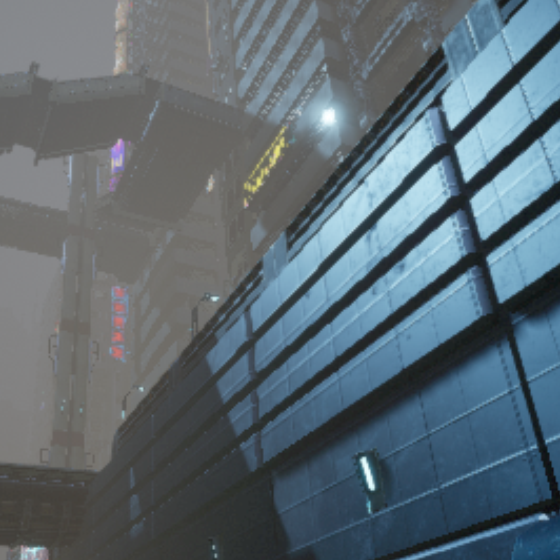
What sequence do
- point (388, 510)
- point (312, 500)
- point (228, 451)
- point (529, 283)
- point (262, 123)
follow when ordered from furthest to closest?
point (262, 123), point (228, 451), point (312, 500), point (388, 510), point (529, 283)

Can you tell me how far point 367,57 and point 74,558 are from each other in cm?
2700

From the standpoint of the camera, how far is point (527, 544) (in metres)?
2.84

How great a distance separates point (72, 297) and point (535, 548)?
169ft

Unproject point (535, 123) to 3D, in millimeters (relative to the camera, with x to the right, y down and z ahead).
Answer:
(2997, -1794, 8443)

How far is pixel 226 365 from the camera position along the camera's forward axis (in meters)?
14.9

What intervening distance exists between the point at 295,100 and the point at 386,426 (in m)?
30.3

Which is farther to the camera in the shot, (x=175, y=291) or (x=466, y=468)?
(x=175, y=291)

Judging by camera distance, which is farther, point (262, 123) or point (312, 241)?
point (262, 123)

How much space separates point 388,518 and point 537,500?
2578 mm

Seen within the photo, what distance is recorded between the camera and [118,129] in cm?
4489

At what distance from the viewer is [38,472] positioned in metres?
22.6

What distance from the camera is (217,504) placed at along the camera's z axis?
1411cm

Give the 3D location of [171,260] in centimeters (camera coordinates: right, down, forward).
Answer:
(-948, -146, 5819)

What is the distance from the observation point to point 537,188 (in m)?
8.13

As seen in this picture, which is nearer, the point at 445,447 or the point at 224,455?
the point at 445,447

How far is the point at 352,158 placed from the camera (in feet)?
42.8

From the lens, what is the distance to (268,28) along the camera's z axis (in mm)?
44121

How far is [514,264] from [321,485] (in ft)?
16.4

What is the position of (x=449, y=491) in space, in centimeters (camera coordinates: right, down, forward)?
(214, 272, 844)

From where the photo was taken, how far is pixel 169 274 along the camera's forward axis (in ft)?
192

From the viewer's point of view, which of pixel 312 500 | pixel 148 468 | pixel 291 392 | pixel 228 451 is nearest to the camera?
pixel 312 500

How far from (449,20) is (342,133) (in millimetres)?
6689
